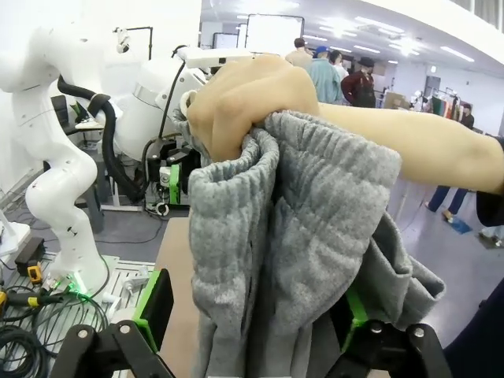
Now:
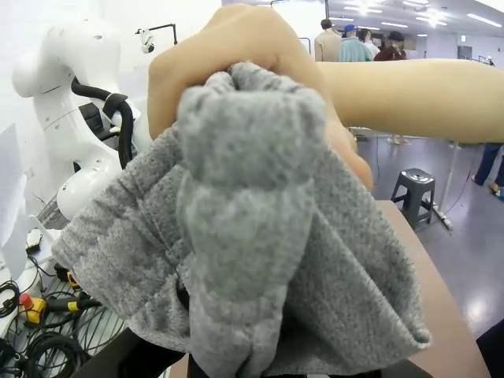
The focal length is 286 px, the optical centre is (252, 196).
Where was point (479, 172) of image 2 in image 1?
[433, 199]
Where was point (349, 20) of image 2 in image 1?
[322, 39]
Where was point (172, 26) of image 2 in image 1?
[150, 29]
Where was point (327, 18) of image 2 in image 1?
[301, 36]
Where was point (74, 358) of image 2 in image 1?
[33, 353]
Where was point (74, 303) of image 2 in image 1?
[34, 299]
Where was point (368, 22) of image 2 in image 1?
[341, 44]
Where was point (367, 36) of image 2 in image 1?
[337, 59]
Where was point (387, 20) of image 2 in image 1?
[360, 44]
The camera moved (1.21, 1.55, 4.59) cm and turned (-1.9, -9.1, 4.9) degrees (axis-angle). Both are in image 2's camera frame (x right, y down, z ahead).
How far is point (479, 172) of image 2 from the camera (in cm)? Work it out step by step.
In image 1: (433, 199)
Lens distortion: too large to triangulate
Estimated depth ≈ 245.9 cm
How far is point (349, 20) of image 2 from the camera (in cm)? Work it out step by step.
In image 1: (322, 39)
Lens distortion: too large to triangulate
Estimated depth ≈ 450.6 cm
